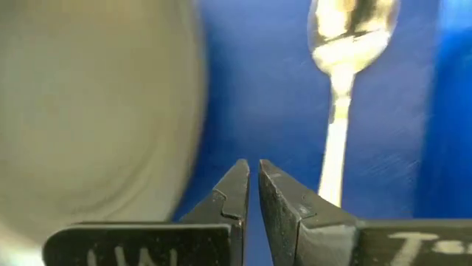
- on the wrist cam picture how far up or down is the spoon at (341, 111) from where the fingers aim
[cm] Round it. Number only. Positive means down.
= -2
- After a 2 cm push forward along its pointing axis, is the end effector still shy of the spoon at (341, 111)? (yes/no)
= yes
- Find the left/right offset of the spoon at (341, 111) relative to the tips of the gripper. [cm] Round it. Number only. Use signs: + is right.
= +5
